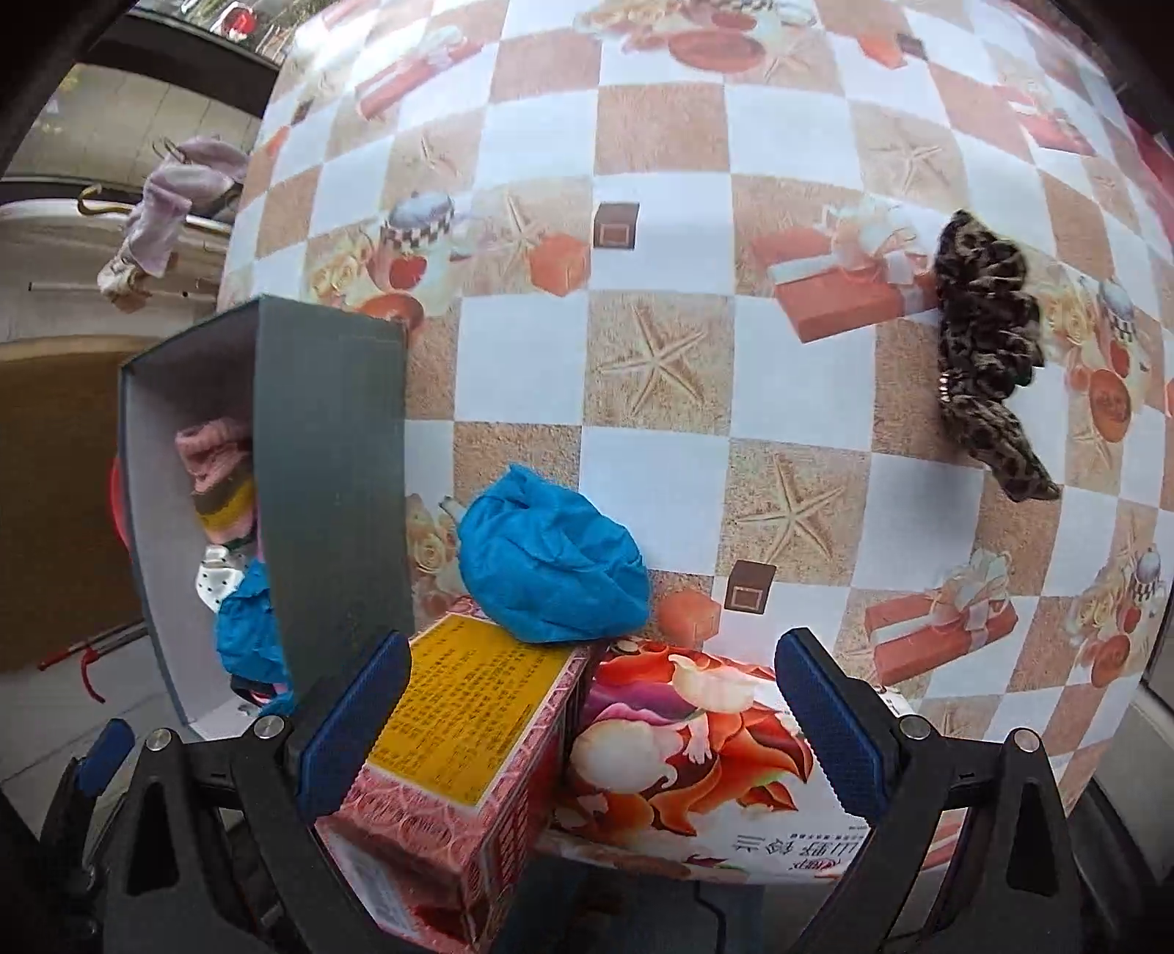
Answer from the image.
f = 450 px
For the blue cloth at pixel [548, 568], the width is 5.9 centimetres.
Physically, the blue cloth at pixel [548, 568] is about 8.4 centimetres in length.
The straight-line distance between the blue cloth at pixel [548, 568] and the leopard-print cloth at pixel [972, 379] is 18.1 centimetres.
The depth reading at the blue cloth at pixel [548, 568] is 16.5 centimetres.
